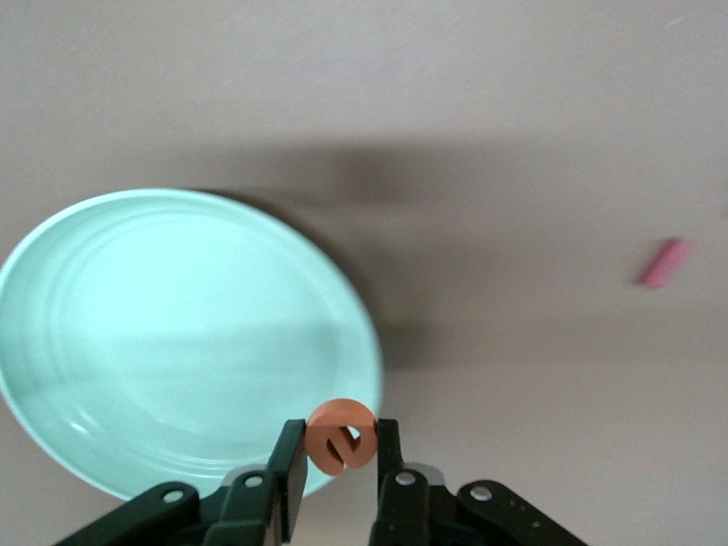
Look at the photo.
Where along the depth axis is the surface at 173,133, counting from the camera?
21cm, roughly.
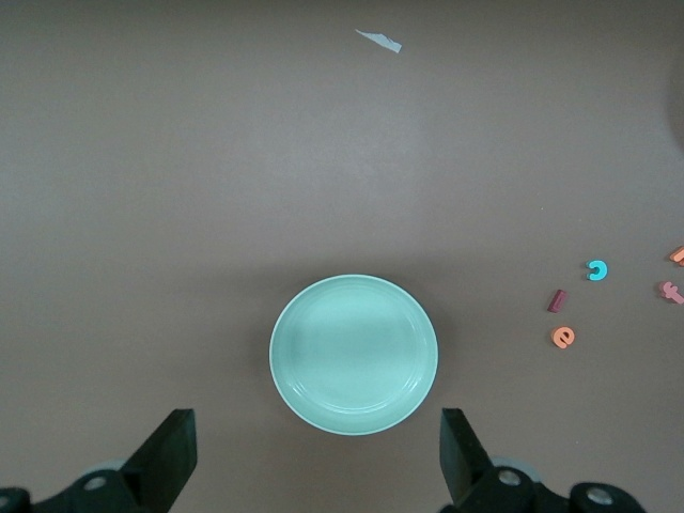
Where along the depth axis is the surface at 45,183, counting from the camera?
48cm, roughly.
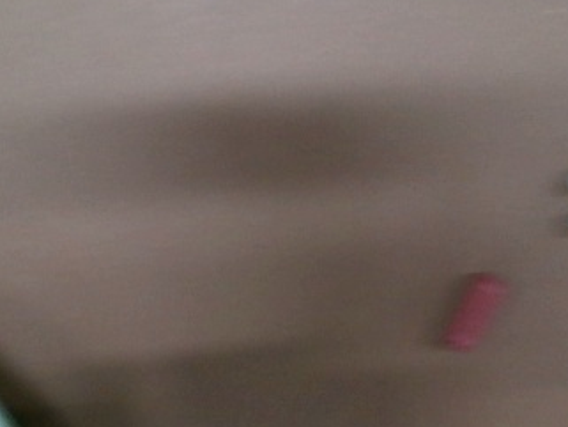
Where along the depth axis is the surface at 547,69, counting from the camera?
22cm, roughly.
